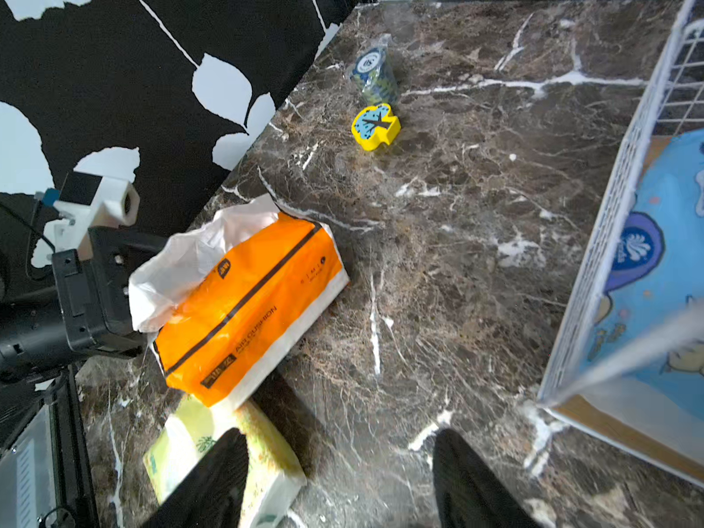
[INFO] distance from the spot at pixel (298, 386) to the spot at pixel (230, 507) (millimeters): 189
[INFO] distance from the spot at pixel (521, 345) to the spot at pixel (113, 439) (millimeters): 455
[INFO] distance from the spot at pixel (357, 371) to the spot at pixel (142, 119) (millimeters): 413
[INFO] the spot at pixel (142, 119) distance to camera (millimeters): 385
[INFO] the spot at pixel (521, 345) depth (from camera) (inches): 8.3
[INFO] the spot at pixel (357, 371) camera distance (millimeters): 252
